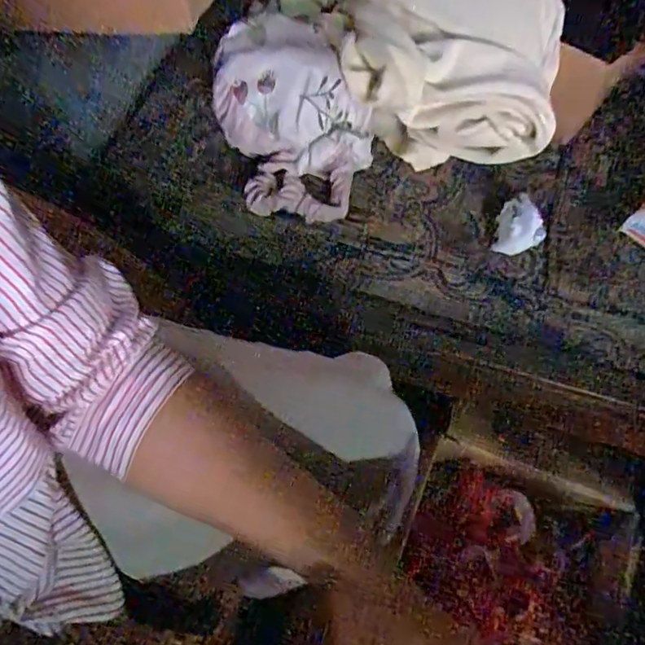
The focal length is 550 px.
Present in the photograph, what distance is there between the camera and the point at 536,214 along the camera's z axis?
54.0cm

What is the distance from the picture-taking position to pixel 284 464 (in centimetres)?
35.2

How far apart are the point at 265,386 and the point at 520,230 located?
0.308m

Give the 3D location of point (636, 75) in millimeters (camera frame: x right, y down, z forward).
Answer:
(350, -275, 618)

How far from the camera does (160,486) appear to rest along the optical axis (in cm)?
34.5

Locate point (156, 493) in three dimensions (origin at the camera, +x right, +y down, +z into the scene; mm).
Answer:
(-103, 106, 345)

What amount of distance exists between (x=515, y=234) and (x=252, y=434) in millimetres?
329

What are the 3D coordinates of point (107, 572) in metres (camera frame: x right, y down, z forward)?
(-0.131, 0.153, 0.339)

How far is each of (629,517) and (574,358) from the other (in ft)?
0.707

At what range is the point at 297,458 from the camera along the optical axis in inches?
13.85

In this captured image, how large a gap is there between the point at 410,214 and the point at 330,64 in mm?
159

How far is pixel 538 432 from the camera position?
2.034ft

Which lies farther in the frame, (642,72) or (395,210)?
(642,72)

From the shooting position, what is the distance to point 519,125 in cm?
51.4

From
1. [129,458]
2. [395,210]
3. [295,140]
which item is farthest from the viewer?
[395,210]

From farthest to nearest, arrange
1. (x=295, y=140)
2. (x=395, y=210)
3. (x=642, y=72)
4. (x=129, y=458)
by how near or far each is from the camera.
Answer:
(x=642, y=72) > (x=395, y=210) > (x=295, y=140) > (x=129, y=458)

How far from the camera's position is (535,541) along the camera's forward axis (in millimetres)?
659

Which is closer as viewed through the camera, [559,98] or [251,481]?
[251,481]

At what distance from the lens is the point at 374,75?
50.3 centimetres

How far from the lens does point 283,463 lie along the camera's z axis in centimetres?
35.2

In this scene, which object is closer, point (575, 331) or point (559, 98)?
point (575, 331)

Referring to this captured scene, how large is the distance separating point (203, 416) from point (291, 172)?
0.266m

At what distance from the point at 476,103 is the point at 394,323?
0.730ft
